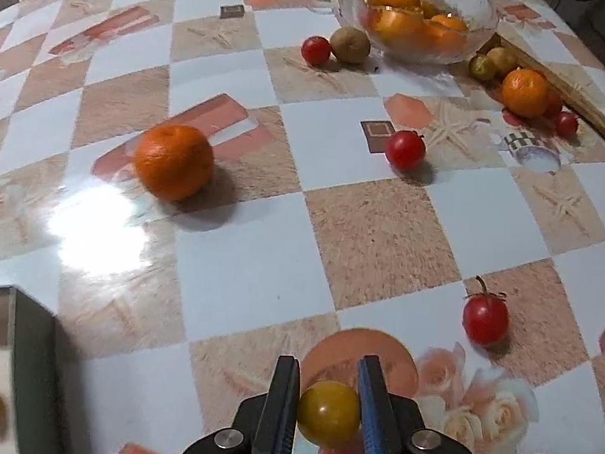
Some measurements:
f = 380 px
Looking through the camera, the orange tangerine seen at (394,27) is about 21.3 cm away.
